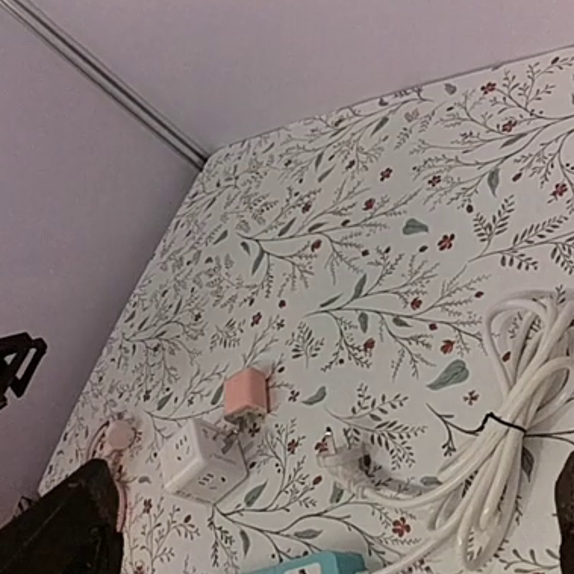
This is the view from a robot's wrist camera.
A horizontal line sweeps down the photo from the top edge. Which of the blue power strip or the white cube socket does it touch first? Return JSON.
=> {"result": "the white cube socket"}
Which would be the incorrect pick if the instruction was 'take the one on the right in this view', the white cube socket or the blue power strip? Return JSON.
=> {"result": "the white cube socket"}
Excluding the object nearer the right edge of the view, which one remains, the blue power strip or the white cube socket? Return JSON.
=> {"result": "the white cube socket"}
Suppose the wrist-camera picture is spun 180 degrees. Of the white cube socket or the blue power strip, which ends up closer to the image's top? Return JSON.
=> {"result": "the blue power strip"}
